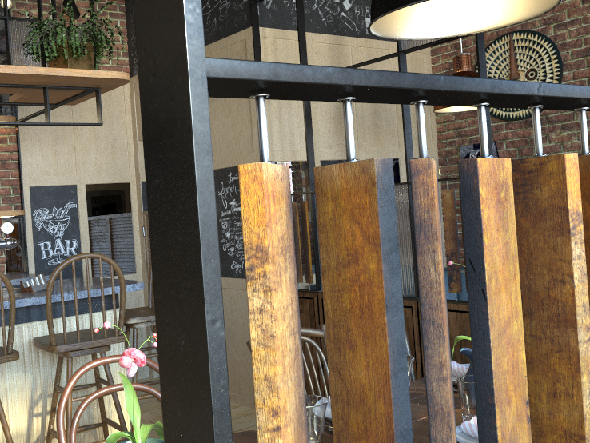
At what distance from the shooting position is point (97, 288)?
376cm

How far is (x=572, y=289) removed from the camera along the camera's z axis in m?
0.58

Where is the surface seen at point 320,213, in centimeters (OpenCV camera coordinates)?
(2, -1, 48)

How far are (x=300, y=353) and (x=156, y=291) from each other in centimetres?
11

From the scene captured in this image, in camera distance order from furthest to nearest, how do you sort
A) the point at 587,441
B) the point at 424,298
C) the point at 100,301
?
the point at 100,301, the point at 587,441, the point at 424,298

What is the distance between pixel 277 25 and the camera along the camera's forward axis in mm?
4693

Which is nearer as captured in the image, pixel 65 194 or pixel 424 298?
pixel 424 298

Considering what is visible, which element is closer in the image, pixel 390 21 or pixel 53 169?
pixel 390 21

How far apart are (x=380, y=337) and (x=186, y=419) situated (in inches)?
5.3

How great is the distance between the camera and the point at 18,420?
3.52m

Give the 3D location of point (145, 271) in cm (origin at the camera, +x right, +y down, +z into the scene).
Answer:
(-125, 42, 579)

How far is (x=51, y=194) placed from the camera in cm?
531

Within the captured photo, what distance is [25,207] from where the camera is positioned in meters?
5.16

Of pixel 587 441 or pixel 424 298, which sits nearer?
pixel 424 298

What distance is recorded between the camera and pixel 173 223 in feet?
1.20

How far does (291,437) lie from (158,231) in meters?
0.14

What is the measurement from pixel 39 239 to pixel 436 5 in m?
3.84

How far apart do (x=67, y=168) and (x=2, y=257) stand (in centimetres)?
87

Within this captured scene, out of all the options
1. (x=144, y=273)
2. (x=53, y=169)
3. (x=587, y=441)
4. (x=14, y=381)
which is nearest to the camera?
(x=587, y=441)

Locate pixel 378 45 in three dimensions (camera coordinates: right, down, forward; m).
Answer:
(0.60, -1.30, 5.31)

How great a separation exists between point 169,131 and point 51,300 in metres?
3.17

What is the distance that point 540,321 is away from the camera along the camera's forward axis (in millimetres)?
608

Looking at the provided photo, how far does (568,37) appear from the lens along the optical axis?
4.91 metres
